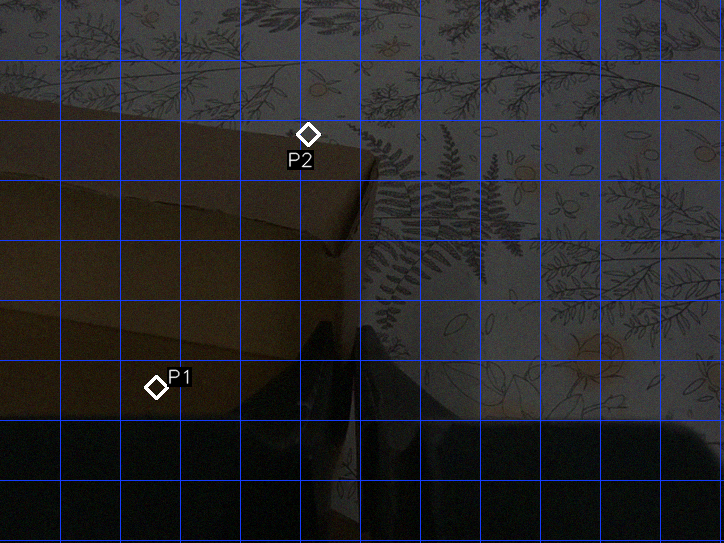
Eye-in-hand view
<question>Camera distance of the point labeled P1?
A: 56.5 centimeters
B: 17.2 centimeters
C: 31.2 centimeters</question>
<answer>B</answer>
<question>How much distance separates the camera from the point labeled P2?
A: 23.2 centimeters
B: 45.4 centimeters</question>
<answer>A</answer>
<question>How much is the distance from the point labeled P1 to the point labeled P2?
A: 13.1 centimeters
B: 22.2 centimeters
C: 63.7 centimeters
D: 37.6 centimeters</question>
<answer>A</answer>
